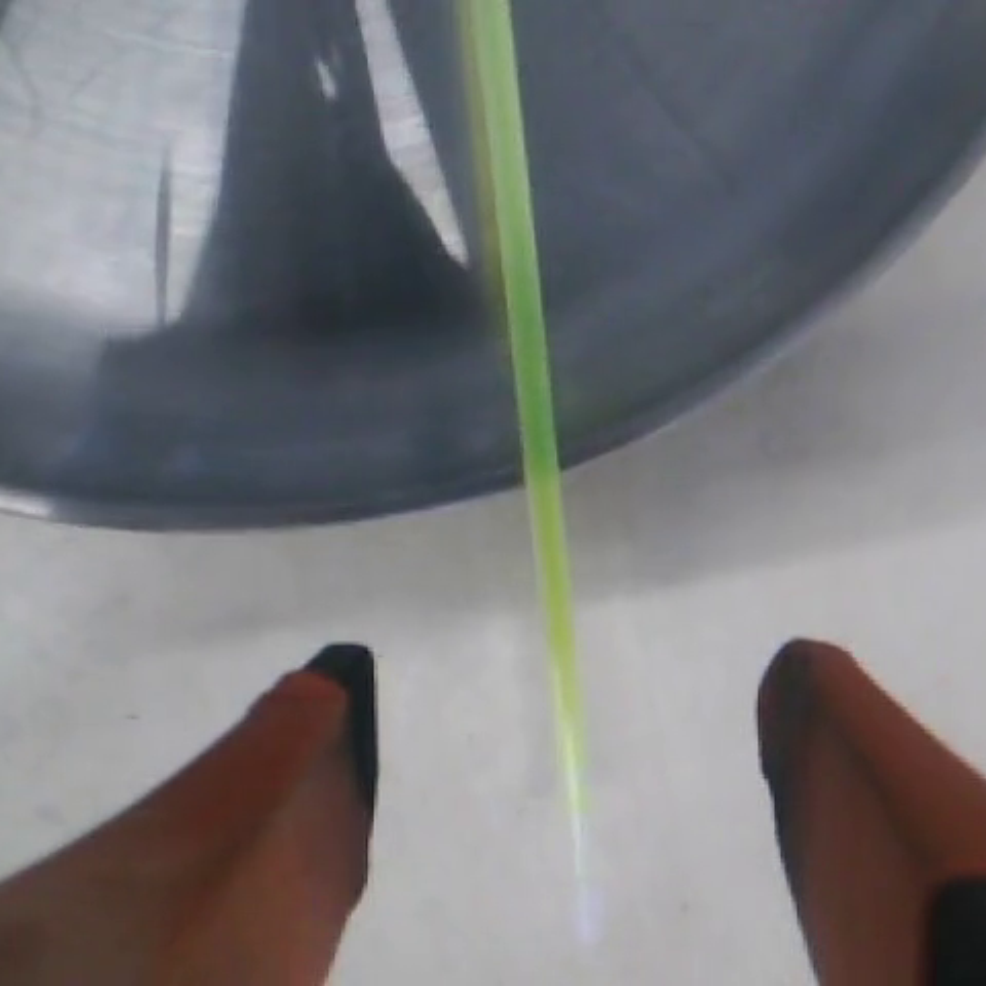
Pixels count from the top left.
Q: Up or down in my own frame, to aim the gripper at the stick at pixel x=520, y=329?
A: up
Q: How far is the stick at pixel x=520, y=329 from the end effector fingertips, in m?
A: 0.064
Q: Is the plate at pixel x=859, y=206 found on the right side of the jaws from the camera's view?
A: yes
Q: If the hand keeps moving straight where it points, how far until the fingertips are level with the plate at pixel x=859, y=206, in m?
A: 0.060
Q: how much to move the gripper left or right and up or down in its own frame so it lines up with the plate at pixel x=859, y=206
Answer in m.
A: right: 0.044; up: 0.052
